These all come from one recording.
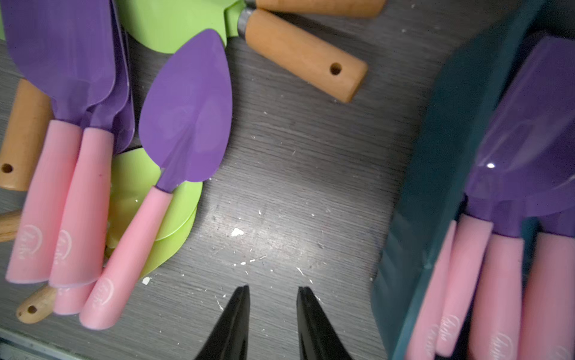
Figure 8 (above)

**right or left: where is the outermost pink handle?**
left

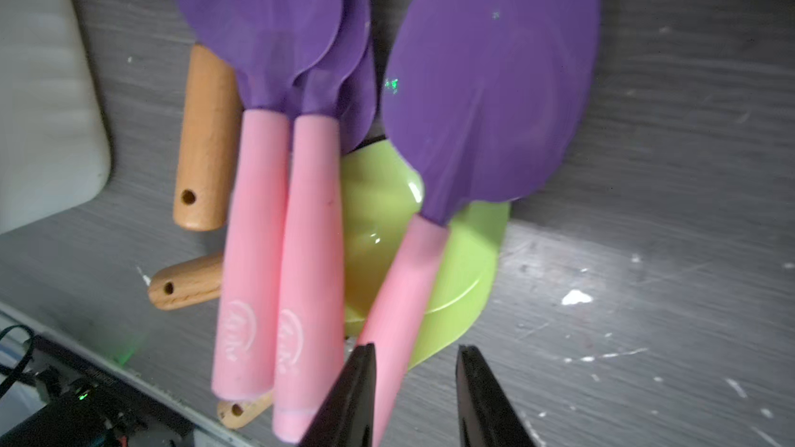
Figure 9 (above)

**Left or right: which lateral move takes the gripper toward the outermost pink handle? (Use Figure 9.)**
left

